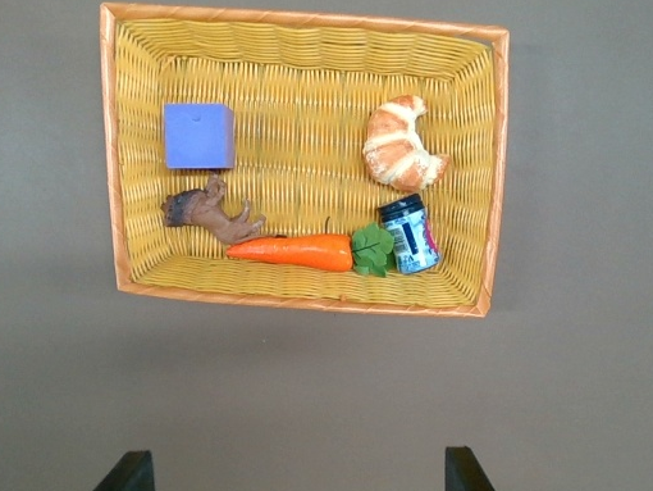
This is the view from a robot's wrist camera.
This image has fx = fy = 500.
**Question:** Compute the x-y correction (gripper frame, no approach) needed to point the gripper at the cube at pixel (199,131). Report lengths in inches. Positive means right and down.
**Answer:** (-4.8, -6.4)

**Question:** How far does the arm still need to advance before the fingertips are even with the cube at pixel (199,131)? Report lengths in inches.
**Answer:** 13.8

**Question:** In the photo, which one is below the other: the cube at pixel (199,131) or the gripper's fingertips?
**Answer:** the gripper's fingertips

